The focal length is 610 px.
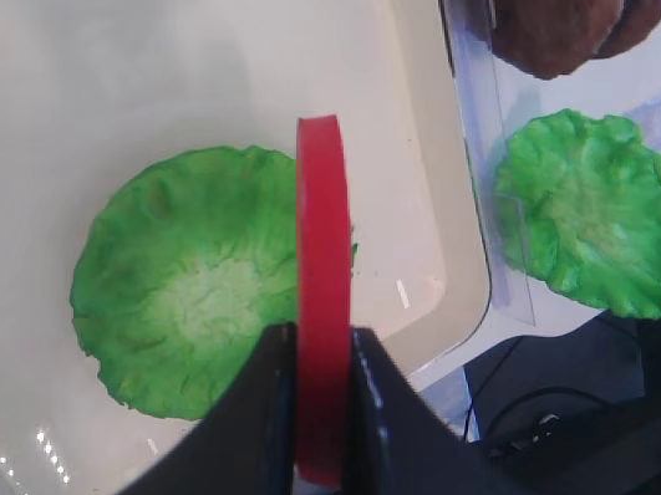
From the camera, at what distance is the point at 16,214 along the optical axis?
0.230 metres

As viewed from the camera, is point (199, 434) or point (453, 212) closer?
point (199, 434)

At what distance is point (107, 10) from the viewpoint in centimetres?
22.3

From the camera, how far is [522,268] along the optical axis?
33.8 cm

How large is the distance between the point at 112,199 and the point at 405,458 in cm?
18.5

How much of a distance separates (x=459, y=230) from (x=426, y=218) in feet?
0.061

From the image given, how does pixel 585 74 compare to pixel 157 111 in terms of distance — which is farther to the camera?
pixel 585 74

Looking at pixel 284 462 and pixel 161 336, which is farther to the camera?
pixel 161 336

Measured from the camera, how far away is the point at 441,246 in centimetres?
33.7

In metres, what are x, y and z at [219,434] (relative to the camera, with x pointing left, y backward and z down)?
(0.014, -0.080, 0.024)

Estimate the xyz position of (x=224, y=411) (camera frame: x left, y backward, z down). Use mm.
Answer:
(15, -86, 23)

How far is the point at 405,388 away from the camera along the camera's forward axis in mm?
93

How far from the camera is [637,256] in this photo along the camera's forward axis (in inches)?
12.26

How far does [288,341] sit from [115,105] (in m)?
0.164

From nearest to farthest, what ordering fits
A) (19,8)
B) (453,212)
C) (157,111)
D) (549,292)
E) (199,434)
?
(199,434) → (19,8) → (157,111) → (453,212) → (549,292)

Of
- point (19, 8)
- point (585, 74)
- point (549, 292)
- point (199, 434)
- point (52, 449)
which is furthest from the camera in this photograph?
point (549, 292)

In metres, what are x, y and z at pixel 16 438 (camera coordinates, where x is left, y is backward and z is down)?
(0.129, -0.254, 0.078)

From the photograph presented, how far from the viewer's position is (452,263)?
33.7 cm

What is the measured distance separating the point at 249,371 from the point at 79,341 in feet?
0.539

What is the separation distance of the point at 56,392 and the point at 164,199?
0.096 m

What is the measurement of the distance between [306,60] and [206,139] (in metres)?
0.058

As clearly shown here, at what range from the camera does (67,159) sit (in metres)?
0.232

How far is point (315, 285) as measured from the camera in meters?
0.098
